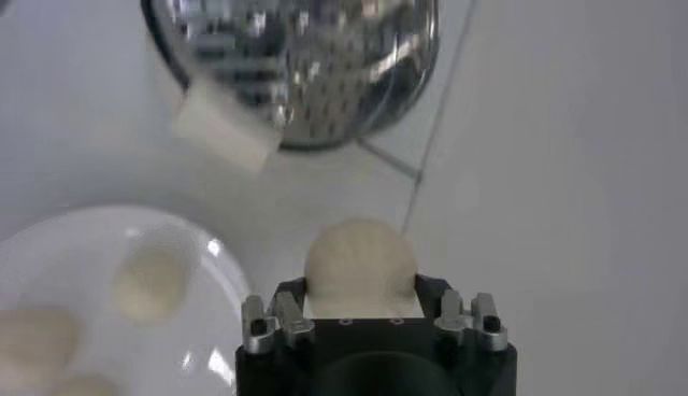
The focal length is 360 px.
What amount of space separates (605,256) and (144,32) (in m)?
1.029

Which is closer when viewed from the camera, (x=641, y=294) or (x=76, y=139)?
(x=76, y=139)

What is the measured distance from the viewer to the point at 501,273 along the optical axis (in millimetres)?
701

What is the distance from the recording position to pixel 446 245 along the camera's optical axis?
25.48 inches

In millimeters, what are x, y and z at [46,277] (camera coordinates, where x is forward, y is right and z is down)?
(381, -326, 79)

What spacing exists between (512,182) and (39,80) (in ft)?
2.482

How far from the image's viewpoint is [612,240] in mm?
859

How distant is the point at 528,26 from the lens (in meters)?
0.738

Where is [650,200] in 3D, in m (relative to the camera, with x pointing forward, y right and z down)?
(0.923, 0.802, -0.010)

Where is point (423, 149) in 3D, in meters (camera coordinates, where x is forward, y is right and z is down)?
(0.661, 0.142, -0.103)

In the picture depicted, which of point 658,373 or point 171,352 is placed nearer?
point 171,352

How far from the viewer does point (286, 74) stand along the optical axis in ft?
1.239

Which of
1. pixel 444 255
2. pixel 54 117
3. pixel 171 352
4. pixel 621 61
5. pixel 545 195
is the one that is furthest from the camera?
pixel 621 61

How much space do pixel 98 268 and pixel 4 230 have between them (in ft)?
0.307

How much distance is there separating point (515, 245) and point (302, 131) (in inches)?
21.17

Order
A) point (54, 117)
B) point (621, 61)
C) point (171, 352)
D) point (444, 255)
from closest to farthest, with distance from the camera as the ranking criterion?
point (54, 117), point (171, 352), point (444, 255), point (621, 61)

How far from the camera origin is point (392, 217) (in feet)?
2.033

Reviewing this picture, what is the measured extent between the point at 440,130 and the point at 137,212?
505 millimetres

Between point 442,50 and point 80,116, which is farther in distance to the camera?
point 442,50

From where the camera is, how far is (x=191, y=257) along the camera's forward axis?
44.7 centimetres

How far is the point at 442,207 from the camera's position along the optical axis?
641mm

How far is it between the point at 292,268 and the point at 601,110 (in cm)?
83.8

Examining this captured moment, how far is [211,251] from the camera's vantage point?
45.1 cm
